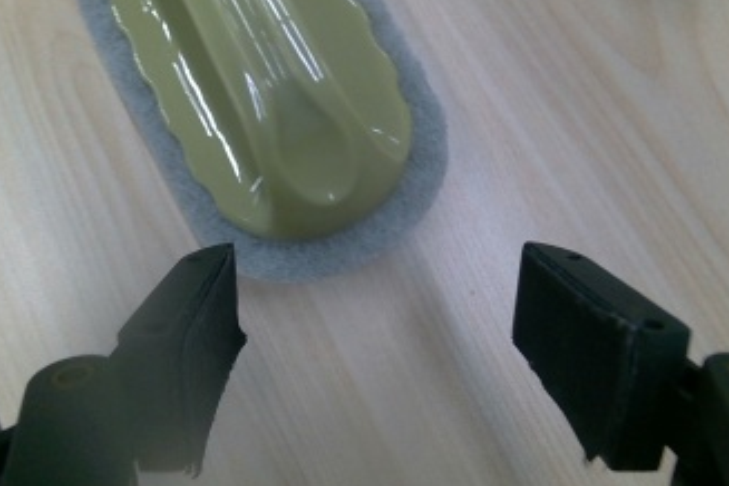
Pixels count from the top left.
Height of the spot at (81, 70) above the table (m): 0.00
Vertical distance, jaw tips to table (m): 0.04
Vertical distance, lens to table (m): 0.15
